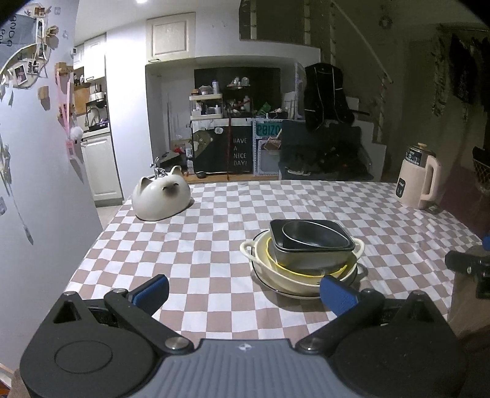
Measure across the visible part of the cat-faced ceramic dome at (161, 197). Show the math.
Actual size ≈ 11.5 cm
Opposite edges: (154, 178), (168, 217)
Size in pixels = √((168 - 154)² + (217 - 178)²) = 41 px
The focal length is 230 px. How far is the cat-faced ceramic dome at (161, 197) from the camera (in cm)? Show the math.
Distance = focal length × actual size / size in pixels = 230 × 11.5 / 41 = 64.5 cm
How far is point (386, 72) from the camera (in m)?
1.81
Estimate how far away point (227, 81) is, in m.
2.09
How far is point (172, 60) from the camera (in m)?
1.67
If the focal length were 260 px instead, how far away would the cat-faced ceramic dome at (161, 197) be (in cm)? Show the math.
Distance = focal length × actual size / size in pixels = 260 × 11.5 / 41 = 72.9 cm
